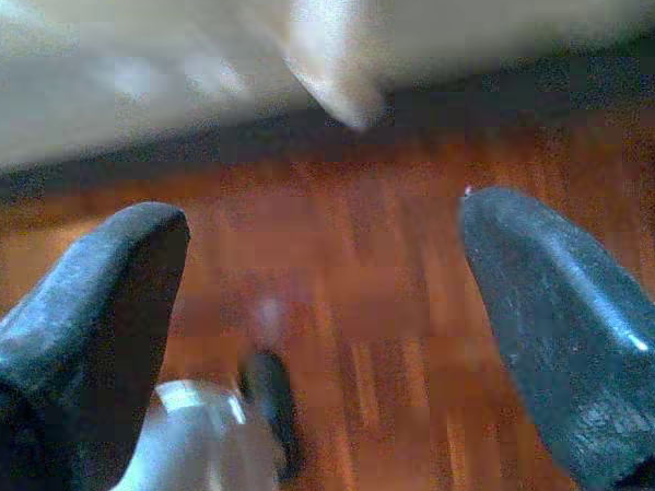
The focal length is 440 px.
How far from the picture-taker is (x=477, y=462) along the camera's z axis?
0.657 metres

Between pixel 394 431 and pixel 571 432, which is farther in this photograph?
pixel 394 431

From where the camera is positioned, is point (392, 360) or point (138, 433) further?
point (392, 360)

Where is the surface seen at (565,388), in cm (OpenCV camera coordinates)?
(3.5, 2.1, 6.5)

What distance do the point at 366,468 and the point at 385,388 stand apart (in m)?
0.129

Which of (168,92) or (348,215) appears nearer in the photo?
(168,92)

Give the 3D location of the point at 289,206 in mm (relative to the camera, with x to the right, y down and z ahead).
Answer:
(-57, -58, 653)

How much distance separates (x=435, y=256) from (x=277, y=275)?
238 mm

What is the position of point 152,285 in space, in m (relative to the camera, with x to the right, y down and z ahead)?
(-0.030, 0.007, 0.076)

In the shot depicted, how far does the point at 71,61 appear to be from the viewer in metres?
0.305

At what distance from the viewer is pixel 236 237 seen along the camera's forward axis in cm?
66.8

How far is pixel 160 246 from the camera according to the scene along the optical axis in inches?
3.12

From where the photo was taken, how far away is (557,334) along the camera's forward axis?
65 millimetres

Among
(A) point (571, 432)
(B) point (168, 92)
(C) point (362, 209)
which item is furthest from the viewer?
(C) point (362, 209)

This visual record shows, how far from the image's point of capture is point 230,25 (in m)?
0.304

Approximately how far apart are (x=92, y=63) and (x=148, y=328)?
1.013 feet

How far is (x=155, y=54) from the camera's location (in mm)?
319

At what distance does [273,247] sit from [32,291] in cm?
60.3

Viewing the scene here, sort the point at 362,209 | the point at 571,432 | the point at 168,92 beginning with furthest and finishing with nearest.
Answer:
1. the point at 362,209
2. the point at 168,92
3. the point at 571,432

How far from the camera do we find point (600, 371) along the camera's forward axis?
2.31 inches

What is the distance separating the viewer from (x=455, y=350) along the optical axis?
65.5 cm

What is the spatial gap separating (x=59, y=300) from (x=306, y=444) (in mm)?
683
